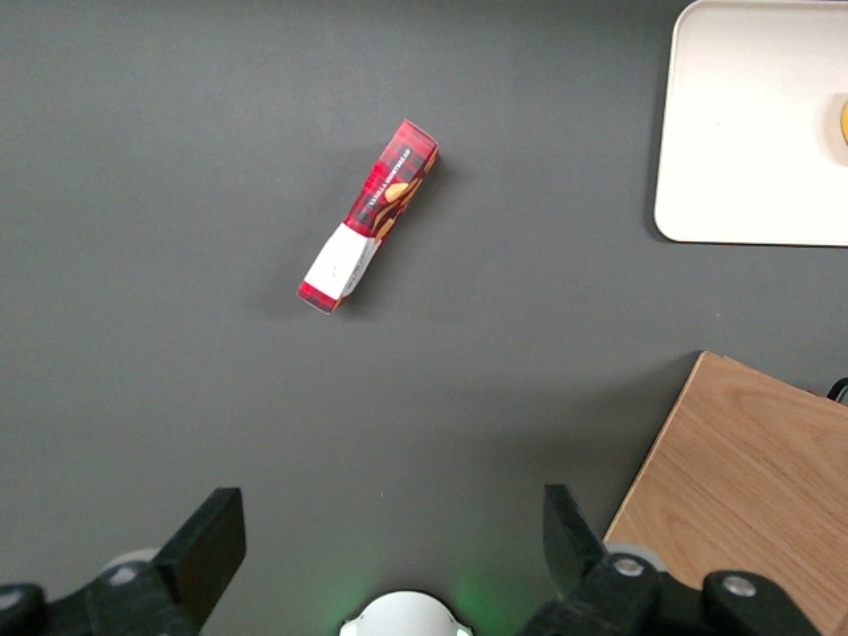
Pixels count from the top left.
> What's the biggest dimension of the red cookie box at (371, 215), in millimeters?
About 204 millimeters.
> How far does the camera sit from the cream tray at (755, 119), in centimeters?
Around 59.2 centimeters.
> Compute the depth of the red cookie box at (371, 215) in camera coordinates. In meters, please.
It's roughly 0.503 meters from the lens.
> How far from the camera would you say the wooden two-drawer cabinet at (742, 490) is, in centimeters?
48.9 centimeters, roughly.
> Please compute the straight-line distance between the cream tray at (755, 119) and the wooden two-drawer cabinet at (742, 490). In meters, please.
approx 0.418 meters
